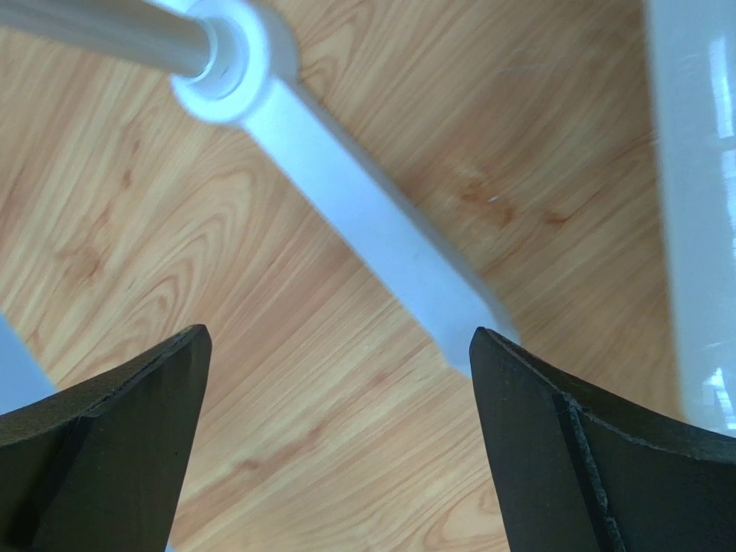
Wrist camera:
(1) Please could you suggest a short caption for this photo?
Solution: Gripper above a white stand foot
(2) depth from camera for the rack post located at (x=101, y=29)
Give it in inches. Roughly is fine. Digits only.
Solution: 6
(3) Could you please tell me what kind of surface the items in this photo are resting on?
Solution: They are resting on a light brown surface with a wood-grain pattern.
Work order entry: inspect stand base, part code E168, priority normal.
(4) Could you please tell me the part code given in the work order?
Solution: E168
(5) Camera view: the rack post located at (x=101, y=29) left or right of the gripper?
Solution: left
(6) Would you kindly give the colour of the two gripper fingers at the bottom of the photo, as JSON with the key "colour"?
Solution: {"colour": "black"}
